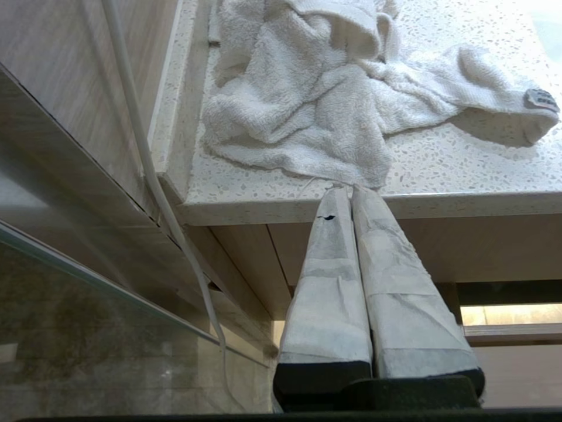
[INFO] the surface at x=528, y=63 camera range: 0.313 metres
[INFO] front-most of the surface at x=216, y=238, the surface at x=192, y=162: the surface at x=192, y=162
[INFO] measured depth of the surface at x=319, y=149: 0.279 metres
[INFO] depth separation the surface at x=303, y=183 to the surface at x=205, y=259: 0.091 metres
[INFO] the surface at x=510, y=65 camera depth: 0.314 metres
